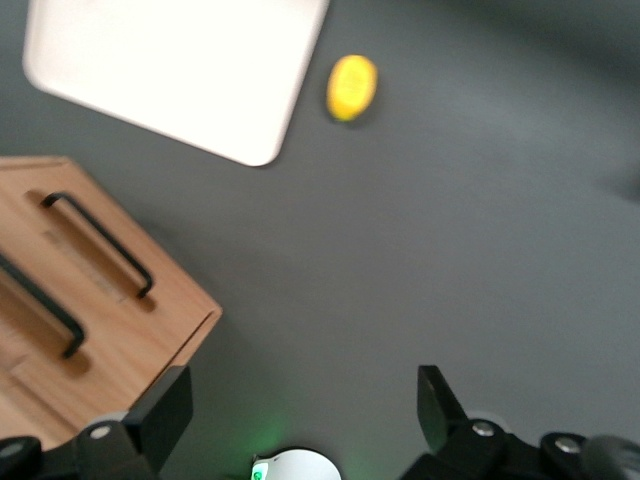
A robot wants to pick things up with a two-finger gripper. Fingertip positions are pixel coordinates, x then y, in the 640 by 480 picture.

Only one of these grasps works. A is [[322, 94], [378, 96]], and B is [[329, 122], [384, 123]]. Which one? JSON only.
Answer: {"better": "A", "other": "slips"}

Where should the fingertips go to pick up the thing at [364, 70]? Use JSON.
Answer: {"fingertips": [[325, 89], [377, 91]]}

